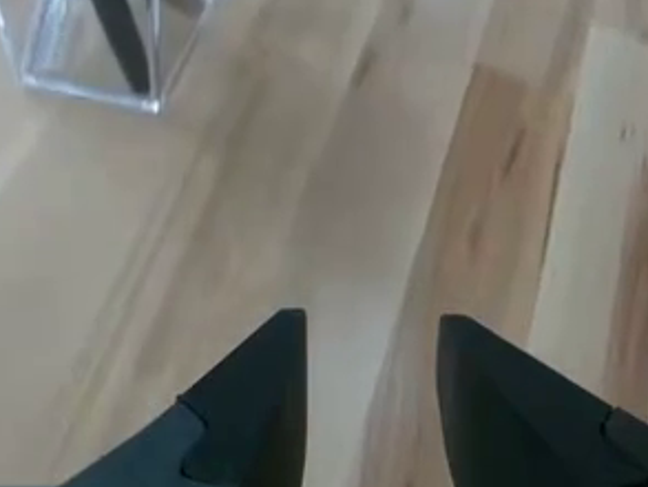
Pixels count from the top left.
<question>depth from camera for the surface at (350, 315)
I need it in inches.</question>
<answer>It's 9.1 in away.</answer>
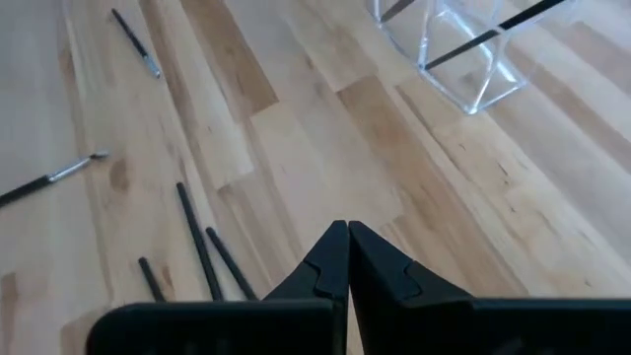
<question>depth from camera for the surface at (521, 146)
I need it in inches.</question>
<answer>It's 9.0 in away.</answer>
